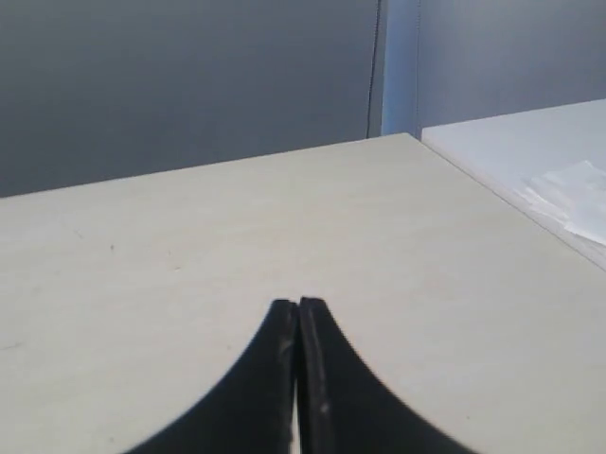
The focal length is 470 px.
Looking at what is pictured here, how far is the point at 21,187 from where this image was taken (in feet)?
2.960

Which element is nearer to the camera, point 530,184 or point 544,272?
point 544,272

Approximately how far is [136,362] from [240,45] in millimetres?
666

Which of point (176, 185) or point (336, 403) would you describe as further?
point (176, 185)

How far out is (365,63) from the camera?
3.172 ft

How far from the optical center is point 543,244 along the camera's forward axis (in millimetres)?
462

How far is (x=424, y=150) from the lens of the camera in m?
0.670

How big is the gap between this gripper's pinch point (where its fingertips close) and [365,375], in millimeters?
41

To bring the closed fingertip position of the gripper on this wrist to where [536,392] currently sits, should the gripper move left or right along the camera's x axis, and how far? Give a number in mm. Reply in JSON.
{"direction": "right", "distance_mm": 160}

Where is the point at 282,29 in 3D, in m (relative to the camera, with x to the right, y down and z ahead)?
(-0.037, -0.334, 0.890)

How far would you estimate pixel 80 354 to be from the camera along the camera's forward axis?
1.251 ft

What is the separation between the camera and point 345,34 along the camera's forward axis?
0.928 m

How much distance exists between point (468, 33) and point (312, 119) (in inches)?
14.08

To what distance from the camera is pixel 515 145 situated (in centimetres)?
64.6

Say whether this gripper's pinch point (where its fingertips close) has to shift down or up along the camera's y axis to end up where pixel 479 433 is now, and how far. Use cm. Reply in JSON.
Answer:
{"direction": "down", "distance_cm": 11.2}

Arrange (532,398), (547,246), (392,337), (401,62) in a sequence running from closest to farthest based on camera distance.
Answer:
(532,398) → (392,337) → (547,246) → (401,62)

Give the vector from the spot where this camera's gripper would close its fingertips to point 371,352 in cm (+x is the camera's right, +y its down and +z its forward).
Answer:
(5.4, 8.1, 24.0)

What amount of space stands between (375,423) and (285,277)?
0.383 metres

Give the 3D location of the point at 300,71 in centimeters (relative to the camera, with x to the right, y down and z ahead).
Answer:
(-0.3, -26.9, 93.7)

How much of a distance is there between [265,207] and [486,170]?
0.281 meters

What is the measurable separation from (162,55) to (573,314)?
758 millimetres

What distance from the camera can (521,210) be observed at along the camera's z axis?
0.522 meters

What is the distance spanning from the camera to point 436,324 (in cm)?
38.0

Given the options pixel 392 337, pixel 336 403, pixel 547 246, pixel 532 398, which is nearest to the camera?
pixel 336 403

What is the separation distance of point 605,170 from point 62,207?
672 millimetres

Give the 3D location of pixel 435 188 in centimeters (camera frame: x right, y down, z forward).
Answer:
(16.3, -2.1, 57.4)
